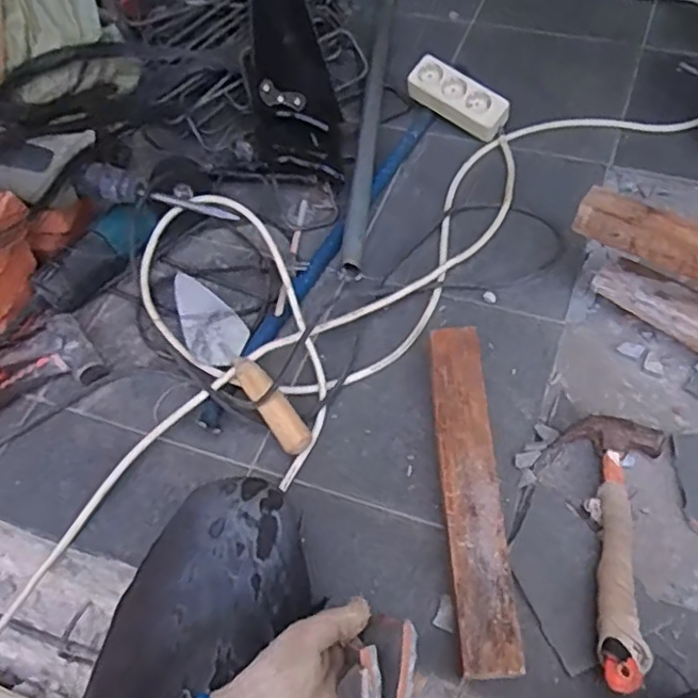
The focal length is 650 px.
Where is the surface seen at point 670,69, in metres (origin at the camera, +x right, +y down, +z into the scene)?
(0.501, -0.434, 0.988)

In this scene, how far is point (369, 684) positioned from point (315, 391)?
36.3 cm

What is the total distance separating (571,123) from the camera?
966 mm

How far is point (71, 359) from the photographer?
2.715ft

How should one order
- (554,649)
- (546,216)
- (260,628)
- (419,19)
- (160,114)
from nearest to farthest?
(260,628), (554,649), (546,216), (160,114), (419,19)

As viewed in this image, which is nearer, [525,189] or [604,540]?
[604,540]

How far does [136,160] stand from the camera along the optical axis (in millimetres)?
1056

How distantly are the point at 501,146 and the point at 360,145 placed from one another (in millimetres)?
206

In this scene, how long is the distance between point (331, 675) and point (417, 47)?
965 mm

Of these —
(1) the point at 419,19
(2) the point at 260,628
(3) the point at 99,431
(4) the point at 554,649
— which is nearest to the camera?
(2) the point at 260,628

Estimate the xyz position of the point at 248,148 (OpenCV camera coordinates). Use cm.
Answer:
(-13.7, -27.9, 93.8)

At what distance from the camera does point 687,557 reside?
2.097ft

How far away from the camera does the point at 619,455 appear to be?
0.676 metres

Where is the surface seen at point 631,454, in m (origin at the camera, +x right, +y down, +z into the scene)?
(0.317, 0.118, 0.697)

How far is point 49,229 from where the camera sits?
0.899 m

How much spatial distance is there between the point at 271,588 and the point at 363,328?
1.178 feet

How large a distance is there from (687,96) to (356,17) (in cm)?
54.4

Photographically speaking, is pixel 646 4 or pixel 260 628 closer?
pixel 260 628

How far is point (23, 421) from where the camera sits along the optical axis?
0.819 metres

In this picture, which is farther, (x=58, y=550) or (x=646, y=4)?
(x=646, y=4)

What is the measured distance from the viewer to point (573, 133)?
0.958m

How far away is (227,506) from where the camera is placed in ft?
1.912

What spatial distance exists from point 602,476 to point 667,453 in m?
0.091
